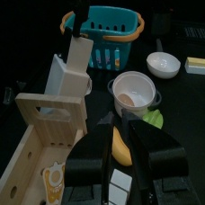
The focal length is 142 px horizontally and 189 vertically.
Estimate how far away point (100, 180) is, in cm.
7.0
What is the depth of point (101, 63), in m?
0.501
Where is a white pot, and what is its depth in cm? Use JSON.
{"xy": [133, 93], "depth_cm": 43.4}
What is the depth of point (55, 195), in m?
0.243
